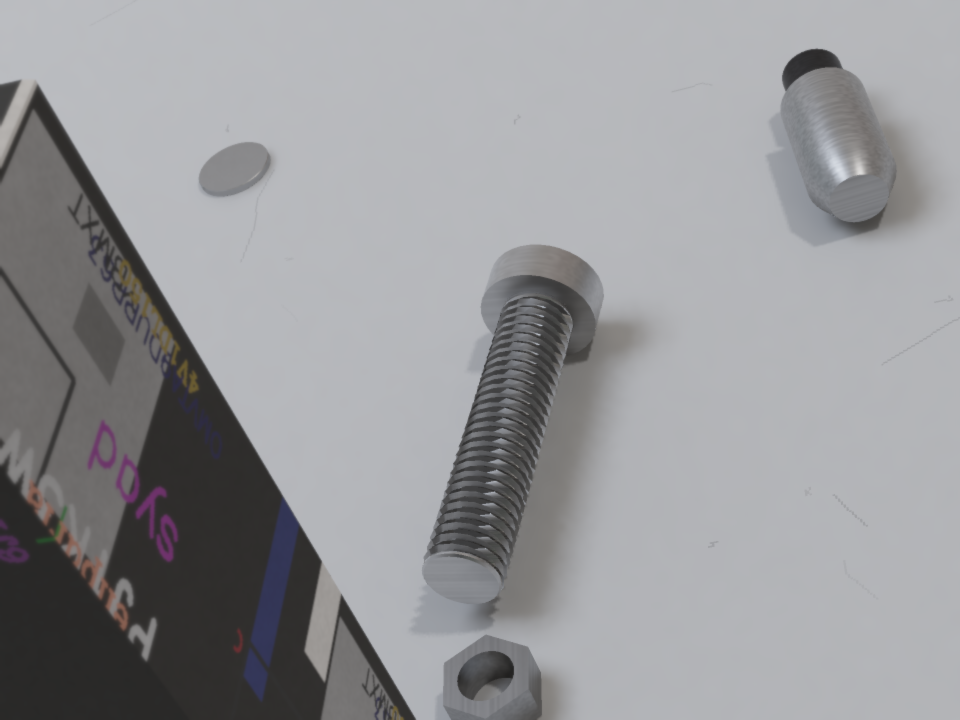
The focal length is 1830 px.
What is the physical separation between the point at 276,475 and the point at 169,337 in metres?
0.199

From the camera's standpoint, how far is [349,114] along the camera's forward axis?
1.593 feet

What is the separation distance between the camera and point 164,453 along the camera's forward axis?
0.193 metres

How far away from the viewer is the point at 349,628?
9.26 inches

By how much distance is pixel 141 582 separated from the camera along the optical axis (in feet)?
0.604

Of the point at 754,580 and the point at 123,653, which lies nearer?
the point at 123,653

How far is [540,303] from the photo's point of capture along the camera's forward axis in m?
0.379

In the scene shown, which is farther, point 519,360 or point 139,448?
point 519,360

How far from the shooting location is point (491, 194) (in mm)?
441

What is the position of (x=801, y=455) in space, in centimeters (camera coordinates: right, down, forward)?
(6.2, 1.8, 35.2)

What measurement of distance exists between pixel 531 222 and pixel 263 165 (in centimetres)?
8.6

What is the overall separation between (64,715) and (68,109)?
14.50 inches

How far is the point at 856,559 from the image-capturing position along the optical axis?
1.086 ft

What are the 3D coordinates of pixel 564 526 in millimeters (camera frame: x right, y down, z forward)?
(17, 33, 359)

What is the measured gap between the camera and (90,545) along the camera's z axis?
0.176m

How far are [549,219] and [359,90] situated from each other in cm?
9.0

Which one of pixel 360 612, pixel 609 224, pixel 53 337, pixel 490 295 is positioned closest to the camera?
pixel 53 337
